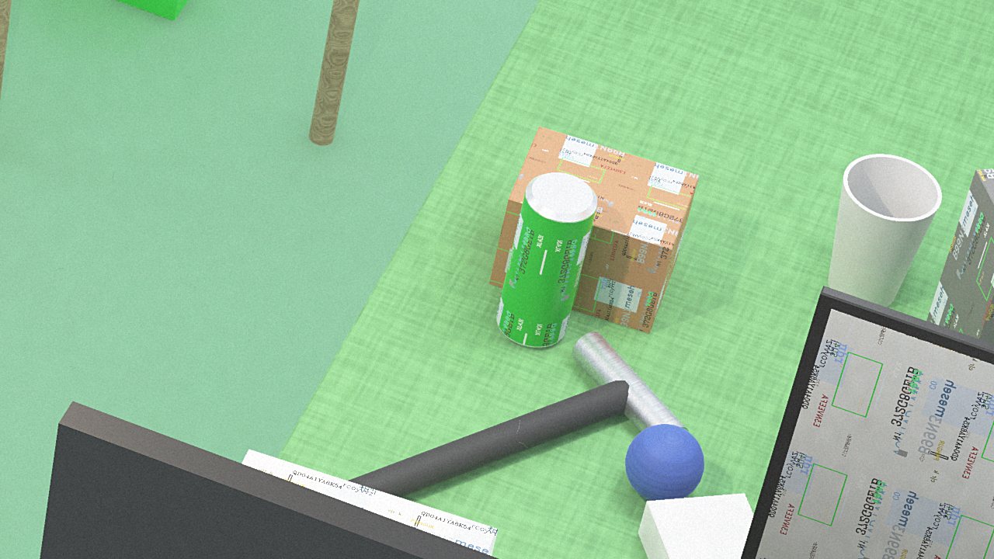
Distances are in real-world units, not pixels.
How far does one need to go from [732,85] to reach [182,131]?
4.428 feet

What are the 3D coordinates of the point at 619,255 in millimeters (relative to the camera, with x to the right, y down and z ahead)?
(90, -18, 3095)

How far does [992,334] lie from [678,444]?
25.5 centimetres

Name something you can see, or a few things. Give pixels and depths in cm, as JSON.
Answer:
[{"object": "hammer", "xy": [533, 425], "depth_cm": 300.7}, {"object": "box", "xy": [620, 227], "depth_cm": 308.6}]

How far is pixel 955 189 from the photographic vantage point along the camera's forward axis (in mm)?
3322

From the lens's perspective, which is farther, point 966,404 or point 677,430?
point 677,430

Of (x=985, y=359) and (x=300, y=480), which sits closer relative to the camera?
(x=985, y=359)

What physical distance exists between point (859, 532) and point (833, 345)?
0.477ft

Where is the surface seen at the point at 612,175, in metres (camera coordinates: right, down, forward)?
(0.086, -0.078, 3.128)

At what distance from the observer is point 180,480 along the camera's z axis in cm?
232.3

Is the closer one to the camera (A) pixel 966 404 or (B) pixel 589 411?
(A) pixel 966 404

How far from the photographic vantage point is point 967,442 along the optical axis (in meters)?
2.485

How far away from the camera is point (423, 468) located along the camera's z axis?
2.956m

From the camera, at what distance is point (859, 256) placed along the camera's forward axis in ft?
10.359

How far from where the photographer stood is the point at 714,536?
9.648 ft

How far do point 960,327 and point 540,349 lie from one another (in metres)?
0.310

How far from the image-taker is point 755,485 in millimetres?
3035

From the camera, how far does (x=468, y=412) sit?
9.976ft
